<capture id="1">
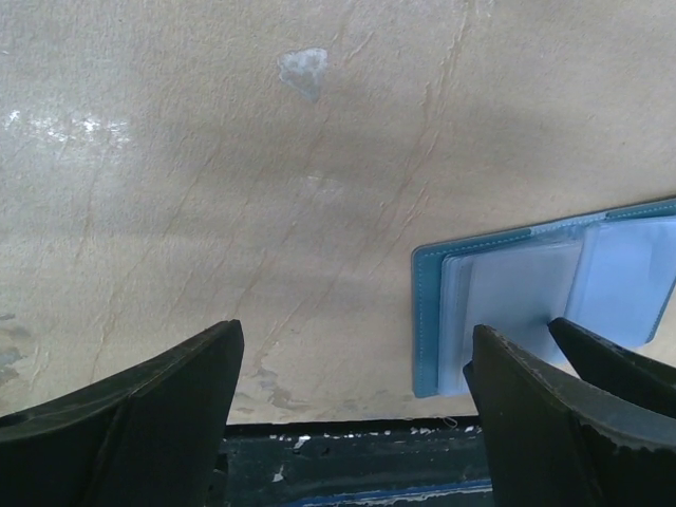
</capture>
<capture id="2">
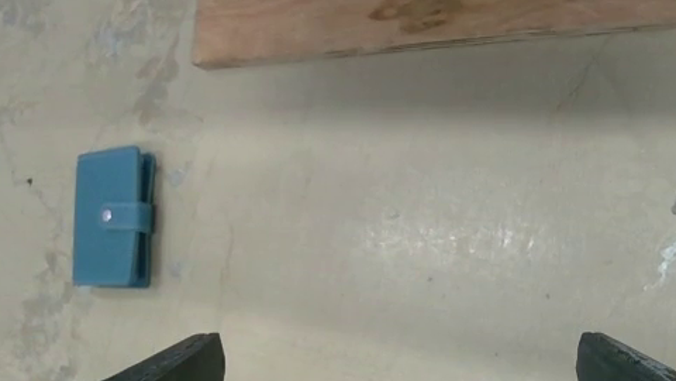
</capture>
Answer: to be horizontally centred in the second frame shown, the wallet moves right.
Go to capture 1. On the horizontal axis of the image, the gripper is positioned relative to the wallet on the left.
